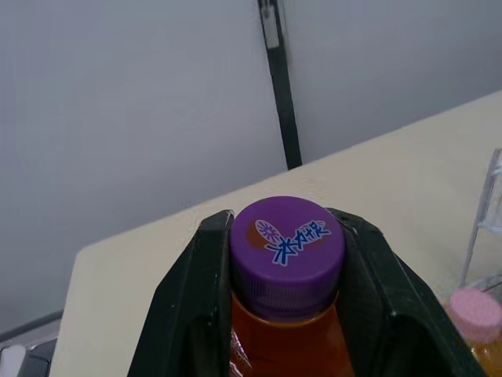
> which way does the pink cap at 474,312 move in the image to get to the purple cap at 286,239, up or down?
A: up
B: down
A
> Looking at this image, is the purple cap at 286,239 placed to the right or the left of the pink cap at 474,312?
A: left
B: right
A
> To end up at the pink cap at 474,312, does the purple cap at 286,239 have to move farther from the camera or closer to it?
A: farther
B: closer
A
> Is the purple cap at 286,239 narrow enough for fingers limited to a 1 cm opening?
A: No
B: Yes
A
